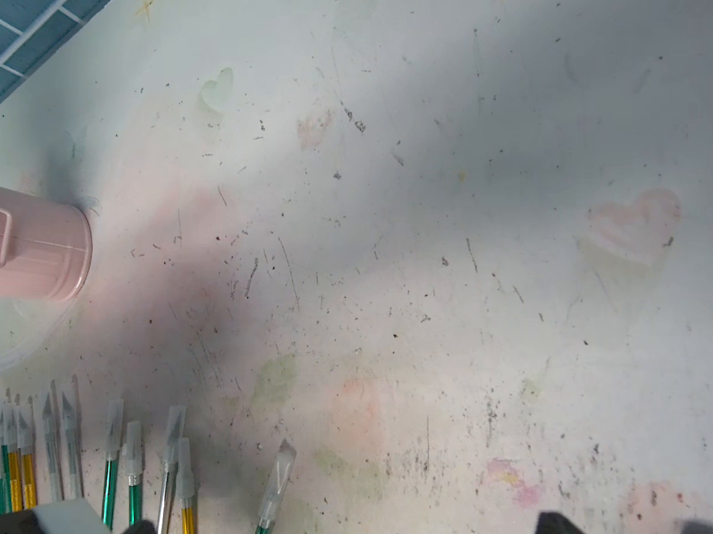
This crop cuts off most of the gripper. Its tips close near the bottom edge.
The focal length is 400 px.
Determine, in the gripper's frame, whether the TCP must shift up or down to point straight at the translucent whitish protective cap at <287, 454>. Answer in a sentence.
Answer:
In the end effector's frame, the vertical direction toward the translucent whitish protective cap at <287, 454> is down.
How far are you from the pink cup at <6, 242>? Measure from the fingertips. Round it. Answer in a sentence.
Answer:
From the fingertips, the distance to the pink cup at <6, 242> comes to 36 centimeters.
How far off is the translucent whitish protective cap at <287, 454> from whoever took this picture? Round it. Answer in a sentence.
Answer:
The translucent whitish protective cap at <287, 454> sits 27 centimeters from the camera.
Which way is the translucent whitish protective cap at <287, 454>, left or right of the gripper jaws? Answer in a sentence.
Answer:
For alignment with the translucent whitish protective cap at <287, 454>, the direction of travel is left.
